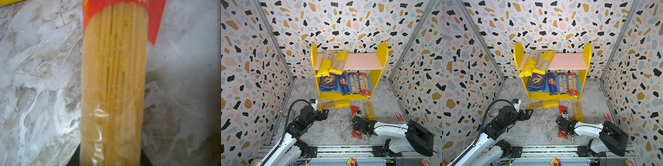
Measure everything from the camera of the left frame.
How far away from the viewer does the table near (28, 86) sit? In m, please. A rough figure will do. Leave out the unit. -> 0.12
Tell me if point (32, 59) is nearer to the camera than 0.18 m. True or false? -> true
